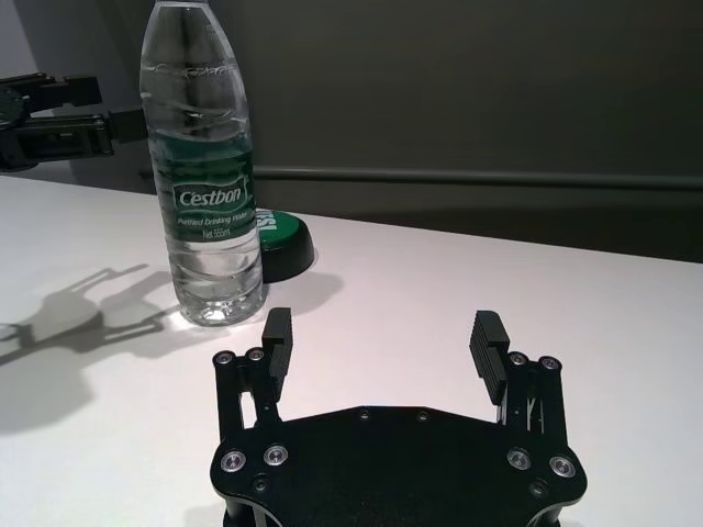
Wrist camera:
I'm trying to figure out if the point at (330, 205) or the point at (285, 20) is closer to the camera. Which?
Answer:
the point at (285, 20)
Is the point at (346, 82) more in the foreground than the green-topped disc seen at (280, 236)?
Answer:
no
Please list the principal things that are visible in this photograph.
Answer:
The photograph shows a bottle of water, a round black object with a green top, two black robotic grippers, and a white table.
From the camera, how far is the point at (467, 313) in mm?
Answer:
approximately 323 millimeters
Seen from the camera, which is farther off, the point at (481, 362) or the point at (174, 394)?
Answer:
the point at (174, 394)
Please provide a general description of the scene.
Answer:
A clear Cestbon water bottle with a green label stands on a white surface, with a round, green-topped black object partly hidden behind it. A black gripper with open jaws extends from the bottom of the view, and another black gripper is beside the bottle at the left. The background is a dark panel.
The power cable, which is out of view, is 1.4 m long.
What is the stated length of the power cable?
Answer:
The power cable is stated to be 1.4 m long.
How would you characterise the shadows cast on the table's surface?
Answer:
Soft-edged and grey
